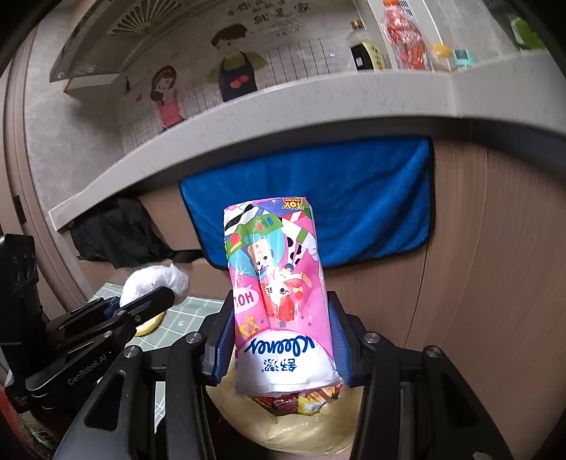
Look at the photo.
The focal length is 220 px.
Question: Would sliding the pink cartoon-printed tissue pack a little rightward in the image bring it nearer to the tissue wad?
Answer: no

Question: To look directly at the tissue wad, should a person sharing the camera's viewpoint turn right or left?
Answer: left

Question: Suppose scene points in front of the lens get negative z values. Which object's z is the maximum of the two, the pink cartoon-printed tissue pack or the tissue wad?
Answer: the pink cartoon-printed tissue pack

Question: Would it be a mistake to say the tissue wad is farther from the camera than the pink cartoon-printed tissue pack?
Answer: no

